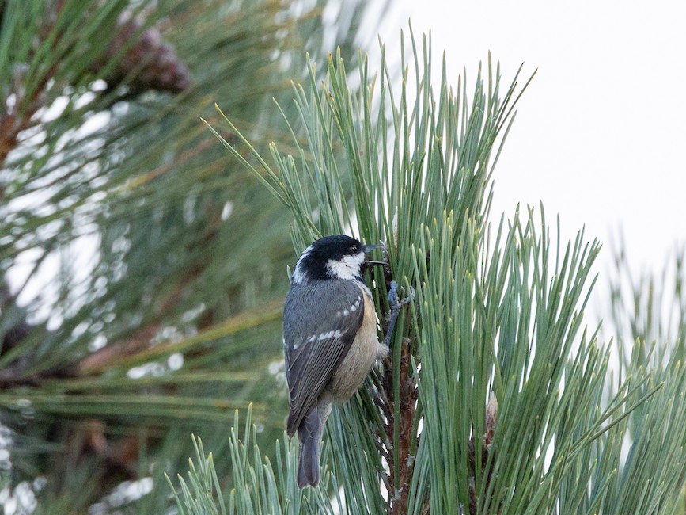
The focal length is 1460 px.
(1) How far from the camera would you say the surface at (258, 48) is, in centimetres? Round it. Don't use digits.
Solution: Sixty-seven centimetres.
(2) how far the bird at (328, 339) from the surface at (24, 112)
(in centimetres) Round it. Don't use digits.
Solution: Eighteen centimetres.
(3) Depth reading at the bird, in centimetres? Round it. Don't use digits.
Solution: Sixty-nine centimetres.
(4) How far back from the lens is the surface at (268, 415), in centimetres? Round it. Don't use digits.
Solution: Sixty-nine centimetres.
